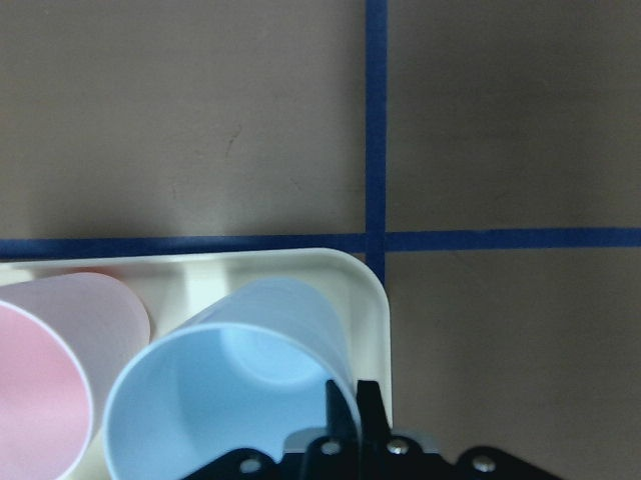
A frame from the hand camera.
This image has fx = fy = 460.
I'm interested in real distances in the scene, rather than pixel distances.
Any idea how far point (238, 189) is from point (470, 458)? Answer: approximately 200 millimetres
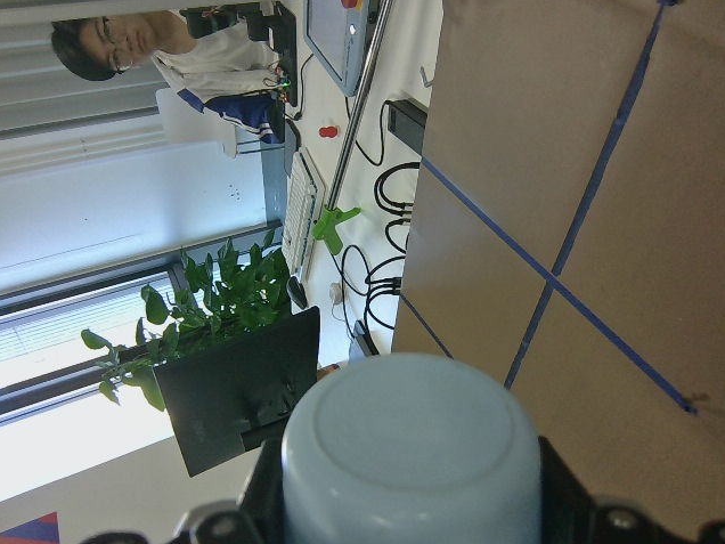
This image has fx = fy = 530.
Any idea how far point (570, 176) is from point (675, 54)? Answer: approximately 130 millimetres
